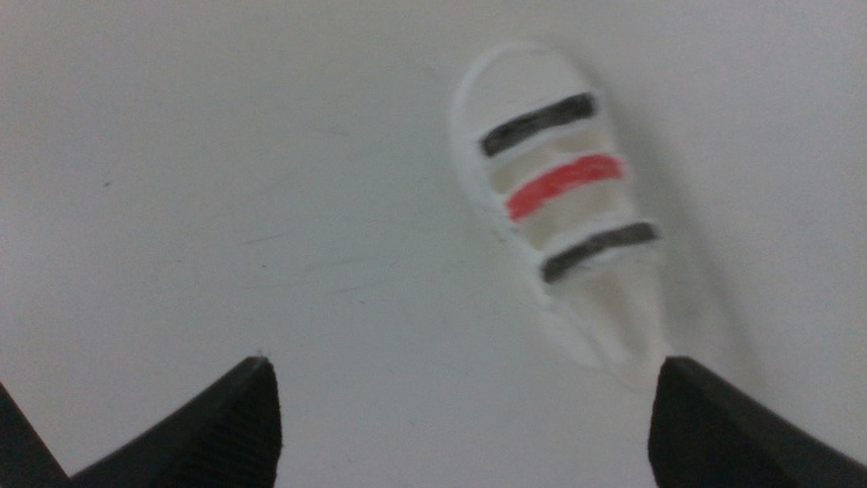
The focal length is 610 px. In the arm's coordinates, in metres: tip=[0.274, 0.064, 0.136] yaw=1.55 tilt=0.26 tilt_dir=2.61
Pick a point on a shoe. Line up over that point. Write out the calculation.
Shoe: at (562, 216)
Going straight down, the gripper lands at: (409, 292)
Error right in the image ≈ 0.046 m
Error up in the image ≈ 0.032 m
Image right, in the arm's axes = (cos(yaw), sin(yaw)) = (cos(1.55), sin(1.55)) = (0.021, 1.000)
Image up, in the arm's axes = (-sin(yaw), cos(yaw)) = (-1.000, 0.021)
Move = error right × image right + error up × image up = 0.046 × (0.021, 1.000) + 0.032 × (-1.000, 0.021) = (-0.031, 0.047) m
New position = tip + move = (0.274, 0.064) + (-0.031, 0.047) = (0.243, 0.111) m
Length of the move = √((-0.031)² + 0.047²) = 0.056 m
Lined up before moving (within 0.02 m)? 0.056 ≥ 0.02, so no
